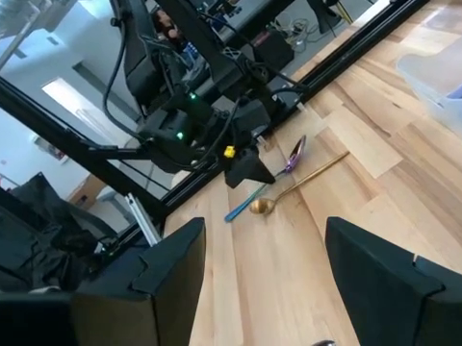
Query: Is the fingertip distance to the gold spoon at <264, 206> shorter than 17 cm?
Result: Nope.
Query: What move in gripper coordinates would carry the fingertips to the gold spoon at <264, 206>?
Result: Right by 2.6 cm, then down by 16.7 cm, then forward by 35.6 cm.
